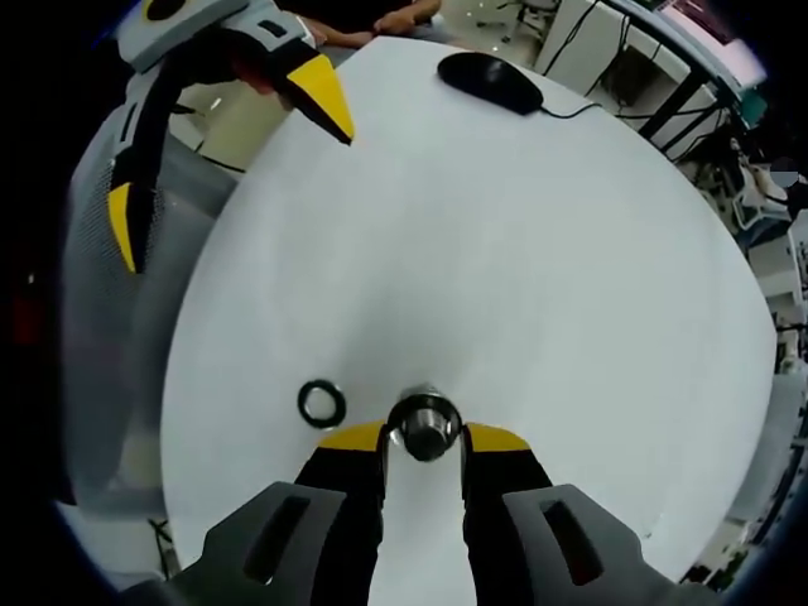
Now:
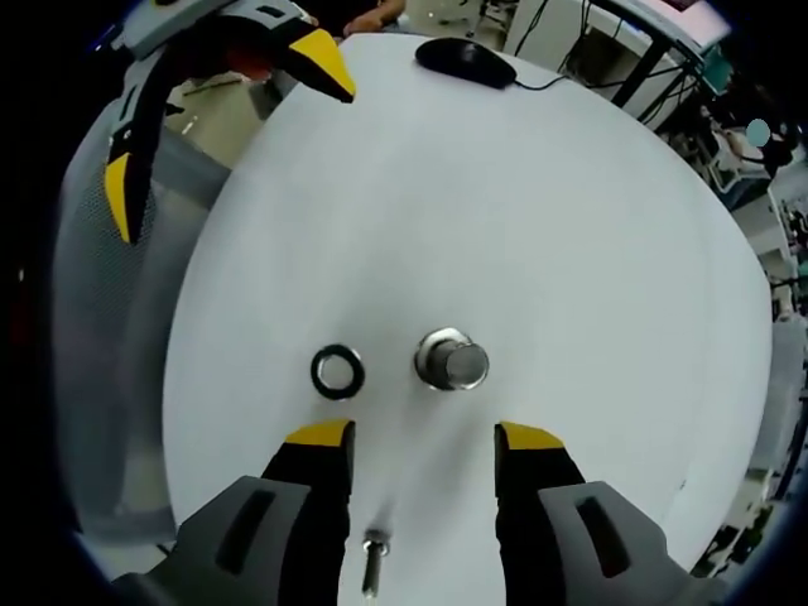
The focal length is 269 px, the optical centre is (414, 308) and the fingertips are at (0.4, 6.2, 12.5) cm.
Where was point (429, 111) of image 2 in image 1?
[444, 136]
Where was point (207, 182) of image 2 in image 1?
[213, 192]
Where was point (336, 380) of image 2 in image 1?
[320, 411]
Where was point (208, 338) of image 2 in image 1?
[208, 353]
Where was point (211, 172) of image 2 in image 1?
[217, 183]
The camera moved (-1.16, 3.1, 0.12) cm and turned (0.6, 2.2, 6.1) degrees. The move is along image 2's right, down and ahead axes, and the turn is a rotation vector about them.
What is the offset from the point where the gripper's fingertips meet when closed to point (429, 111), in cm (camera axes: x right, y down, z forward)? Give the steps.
Same point in image 1: (444, 136)
Lens distortion: too large to triangulate
Depth by eye ~ 18.8 cm
Right of the camera ~ 1.4 cm
Down from the camera ~ -17.2 cm
From the fingertips = (right, down, depth) - fingertips = (1.4, -17.2, 18.8) - (0.4, 6.2, 12.5) = (1.0, -23.4, 6.3) cm
Would the fingertips close on that exact spot? no
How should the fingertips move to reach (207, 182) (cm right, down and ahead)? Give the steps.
Same point in image 1: (213, 192)
Lens distortion: too large to triangulate
Depth by eye ~ 16.6 cm
Right of the camera ~ -18.4 cm
Down from the camera ~ -11.2 cm
From the fingertips = (right, down, depth) - fingertips = (-18.4, -11.2, 16.6) - (0.4, 6.2, 12.5) = (-18.8, -17.4, 4.1) cm
Would the fingertips close on that exact spot? no
